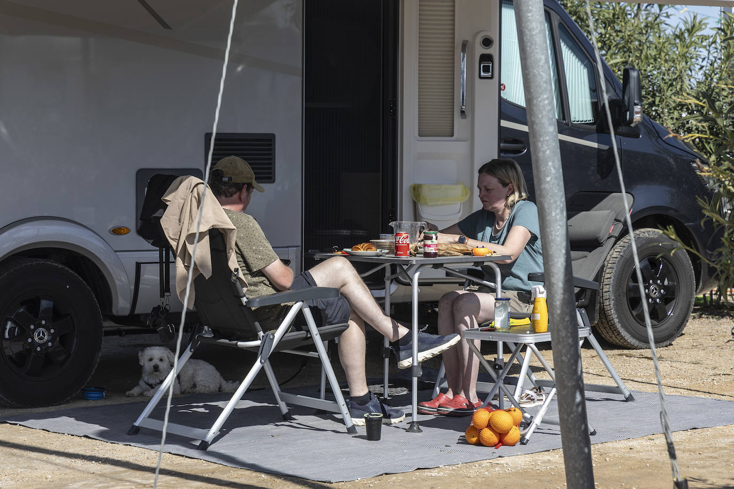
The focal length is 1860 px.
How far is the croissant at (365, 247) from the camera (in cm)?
903.9
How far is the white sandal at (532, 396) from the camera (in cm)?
944.5
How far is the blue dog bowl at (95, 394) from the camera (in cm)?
999.2
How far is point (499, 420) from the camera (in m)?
7.758
